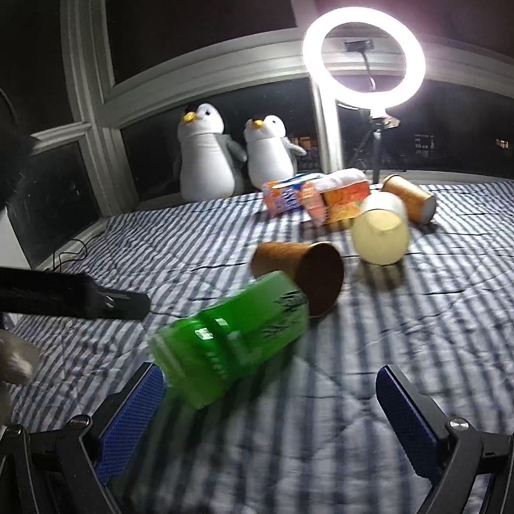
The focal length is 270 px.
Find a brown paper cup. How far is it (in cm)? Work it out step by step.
Location: (314, 266)
Endpoints: (267, 242), (339, 293)
Size in pixels = √((339 − 267)² + (293 − 242)²) = 88 px
True size ≈ 9.5 cm
Depth = focal length × true size ÷ size in pixels = 270 × 9.5 ÷ 88 = 29.1 cm
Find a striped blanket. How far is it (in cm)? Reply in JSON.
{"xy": [498, 312], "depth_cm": 21.6}
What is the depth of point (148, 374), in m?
0.101
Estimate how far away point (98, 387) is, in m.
0.231
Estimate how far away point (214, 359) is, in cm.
17.9
